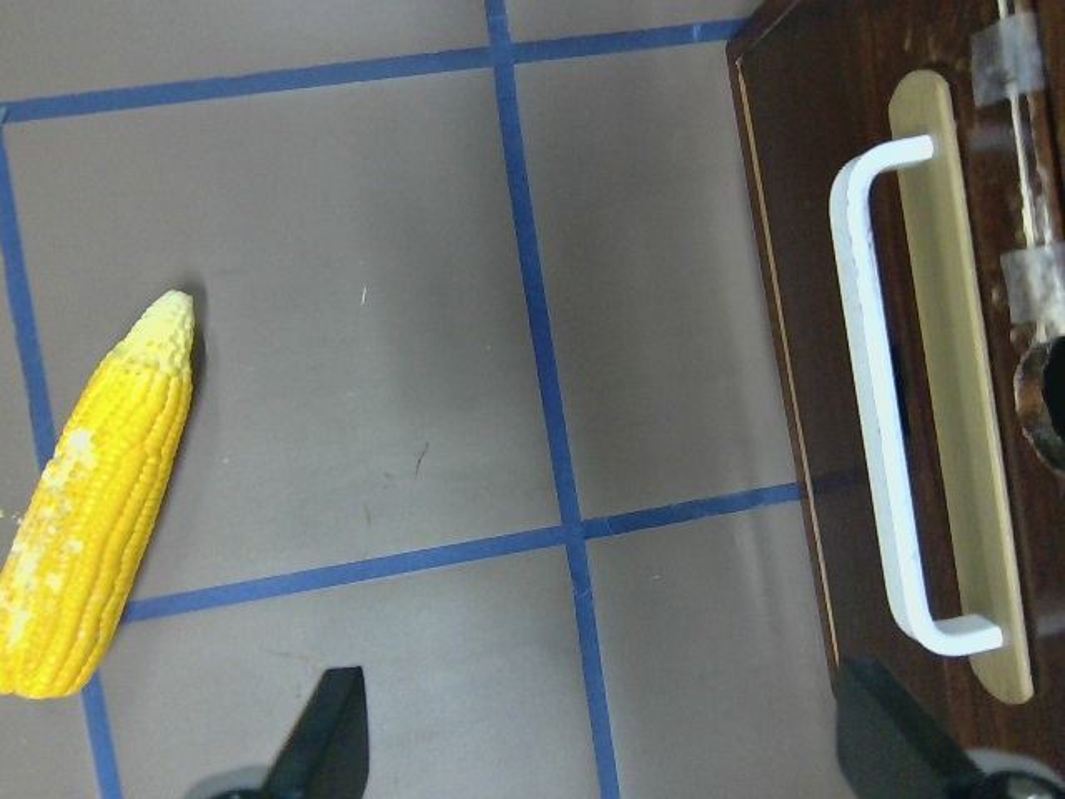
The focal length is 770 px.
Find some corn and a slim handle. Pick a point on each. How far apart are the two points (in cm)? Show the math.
Corn: pixel (79, 545), depth ≈ 32.3 cm
Slim handle: pixel (967, 633), depth ≈ 25.1 cm
Gap in the image plane ≈ 33.3 cm
Depth gap = 32.3 - 25.1 = 7.2 cm
Total distance = √(gap in the image plane² + depth gap²) = √(33.3² + 7.2²) = 34.1 cm
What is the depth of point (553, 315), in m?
0.388
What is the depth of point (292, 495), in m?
0.377
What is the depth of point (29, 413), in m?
0.360
